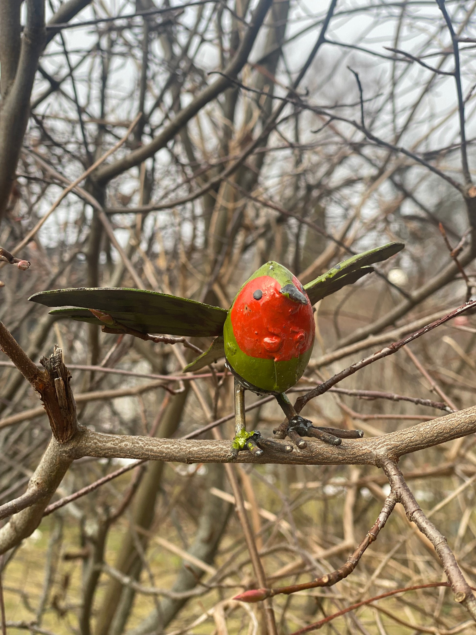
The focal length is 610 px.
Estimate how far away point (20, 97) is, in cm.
49.0
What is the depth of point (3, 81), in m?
0.504
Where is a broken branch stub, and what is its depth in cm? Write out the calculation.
Position in the image: (58, 397)
Opposite edges: (54, 345), (64, 443)
Apparent span = √((64 - 54)² + (443 - 345)²) = 99 px
Actual span ≈ 5.8 cm
Depth = focal length × actual span / apparent span = 610 × 5.8 / 99 = 35.7 cm
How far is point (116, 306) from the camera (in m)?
0.351
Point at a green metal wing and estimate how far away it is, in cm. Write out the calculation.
Position in the image: (139, 311)
Opposite edges: (32, 296), (223, 322)
Apparent span = √((223 - 32)² + (322 - 296)²) = 193 px
Actual span ≈ 11.3 cm
Depth = focal length × actual span / apparent span = 610 × 11.3 / 193 = 35.7 cm
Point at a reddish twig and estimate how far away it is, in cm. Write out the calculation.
Position in the image: (334, 574)
Opposite edges: (240, 601), (396, 500)
Apparent span = √((396 - 240)² + (601 - 500)²) = 186 px
Actual span ≈ 9.3 cm
Depth = focal length × actual span / apparent span = 610 × 9.3 / 186 = 30.5 cm
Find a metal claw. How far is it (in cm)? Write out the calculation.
Position in the image: (343, 432)
Opposite edges: (316, 428), (363, 435)
Apparent span = √((363 - 316)² + (435 - 428)²) = 48 px
Actual span ≈ 2.7 cm
Depth = focal length × actual span / apparent span = 610 × 2.7 / 48 = 34.3 cm
